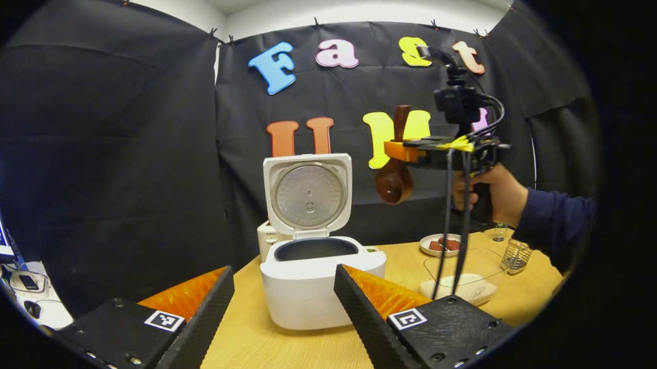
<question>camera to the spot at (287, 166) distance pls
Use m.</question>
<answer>Depth: 0.553 metres.</answer>
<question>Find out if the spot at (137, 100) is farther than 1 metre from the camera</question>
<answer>no</answer>
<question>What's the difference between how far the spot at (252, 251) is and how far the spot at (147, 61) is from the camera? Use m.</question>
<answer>Just about 0.537 metres.</answer>
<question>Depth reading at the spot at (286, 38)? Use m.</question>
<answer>It's about 0.966 metres away.</answer>
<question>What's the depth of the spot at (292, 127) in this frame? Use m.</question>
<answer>Its depth is about 1.018 metres.</answer>
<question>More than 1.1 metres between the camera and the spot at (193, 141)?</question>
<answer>no</answer>
